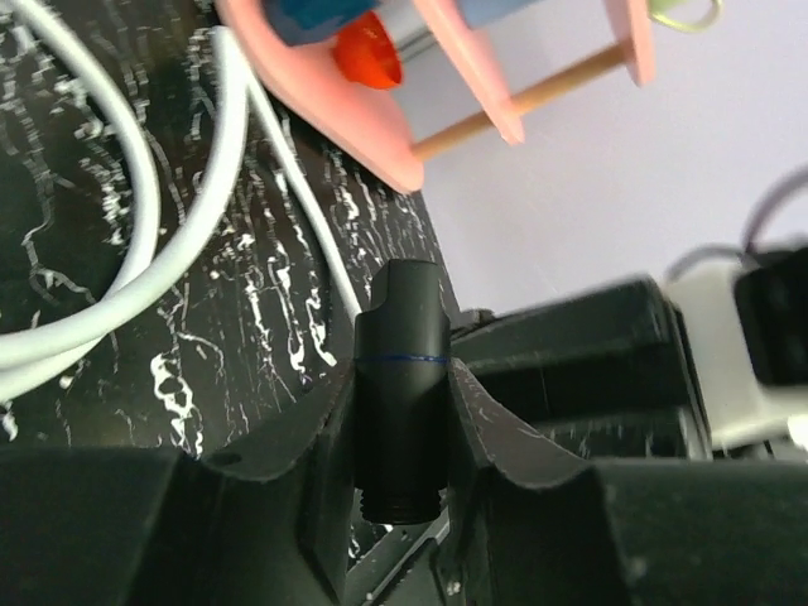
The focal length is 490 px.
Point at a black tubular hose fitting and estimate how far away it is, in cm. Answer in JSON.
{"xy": [402, 335], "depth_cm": 12.2}
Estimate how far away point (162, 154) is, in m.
0.364
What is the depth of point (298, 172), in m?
0.501
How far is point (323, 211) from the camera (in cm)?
54.2
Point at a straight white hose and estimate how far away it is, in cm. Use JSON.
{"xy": [259, 100], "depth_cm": 45.9}
